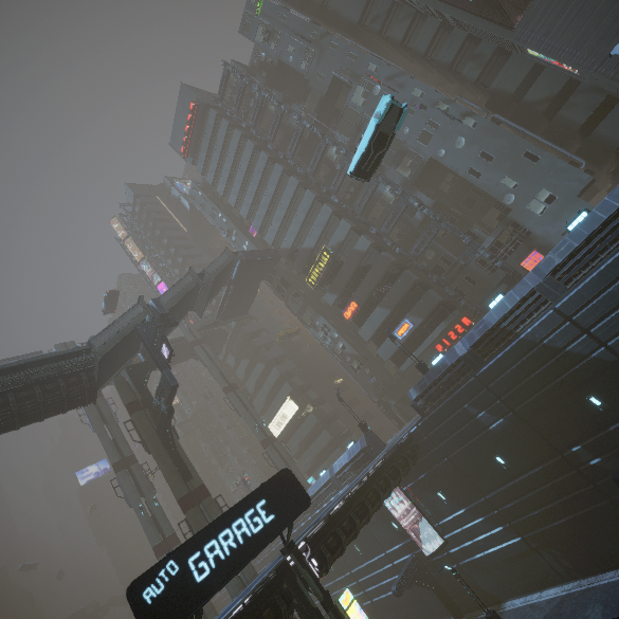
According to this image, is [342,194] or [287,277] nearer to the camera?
[342,194]

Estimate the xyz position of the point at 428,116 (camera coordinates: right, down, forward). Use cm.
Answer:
(1105, -1801, 3250)

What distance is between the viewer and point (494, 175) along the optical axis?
2990 centimetres

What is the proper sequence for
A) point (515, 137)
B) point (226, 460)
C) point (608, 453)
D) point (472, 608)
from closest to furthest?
point (608, 453), point (472, 608), point (515, 137), point (226, 460)

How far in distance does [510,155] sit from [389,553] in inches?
1387

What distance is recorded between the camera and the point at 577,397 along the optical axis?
18.5 meters

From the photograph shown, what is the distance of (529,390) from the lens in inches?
777

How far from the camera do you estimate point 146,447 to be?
2615 centimetres

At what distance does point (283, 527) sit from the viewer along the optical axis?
1427cm

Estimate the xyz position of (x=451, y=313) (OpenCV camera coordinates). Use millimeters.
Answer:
(12947, 409, 31363)

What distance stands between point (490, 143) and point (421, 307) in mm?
15087

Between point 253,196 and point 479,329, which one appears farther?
point 253,196

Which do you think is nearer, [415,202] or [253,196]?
[415,202]

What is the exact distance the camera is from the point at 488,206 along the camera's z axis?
34618 millimetres

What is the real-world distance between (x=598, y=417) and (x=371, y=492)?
505 inches

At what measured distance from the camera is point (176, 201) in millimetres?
68465

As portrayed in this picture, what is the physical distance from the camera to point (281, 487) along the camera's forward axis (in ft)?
51.0

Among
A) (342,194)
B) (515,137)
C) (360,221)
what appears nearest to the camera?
(515,137)

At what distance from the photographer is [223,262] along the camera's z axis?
39.6 metres

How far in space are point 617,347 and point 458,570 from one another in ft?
64.1

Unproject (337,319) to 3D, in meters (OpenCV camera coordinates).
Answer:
(3.49, 1.25, 43.77)

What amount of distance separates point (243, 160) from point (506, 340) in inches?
1519

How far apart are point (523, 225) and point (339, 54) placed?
26297 millimetres
